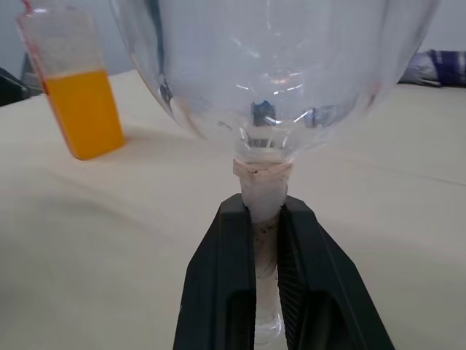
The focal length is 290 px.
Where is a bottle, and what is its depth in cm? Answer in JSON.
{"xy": [57, 30], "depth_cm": 24.3}
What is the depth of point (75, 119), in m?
0.284
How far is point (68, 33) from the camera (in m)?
0.250
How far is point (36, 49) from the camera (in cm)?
24.0
